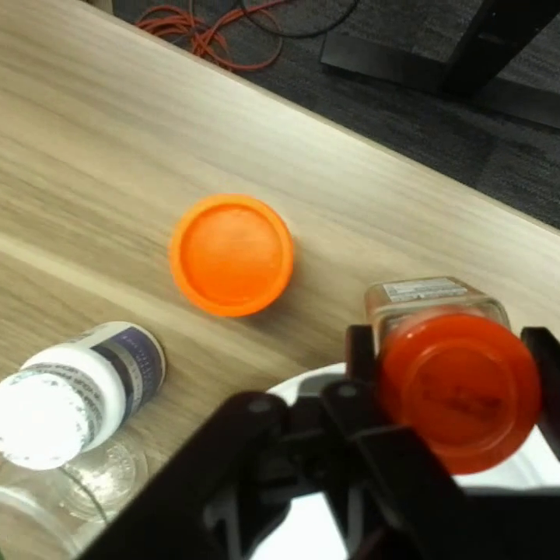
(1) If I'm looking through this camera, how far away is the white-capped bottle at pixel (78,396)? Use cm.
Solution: Looks like 21.8 cm.
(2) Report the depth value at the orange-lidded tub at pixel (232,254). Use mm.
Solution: The orange-lidded tub at pixel (232,254) sits about 240 mm away.
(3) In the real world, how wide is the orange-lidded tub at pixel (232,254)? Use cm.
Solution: About 5.2 cm, judging by the image.
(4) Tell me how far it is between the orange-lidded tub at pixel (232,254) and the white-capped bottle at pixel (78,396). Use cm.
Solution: Roughly 8.1 cm in a straight line.
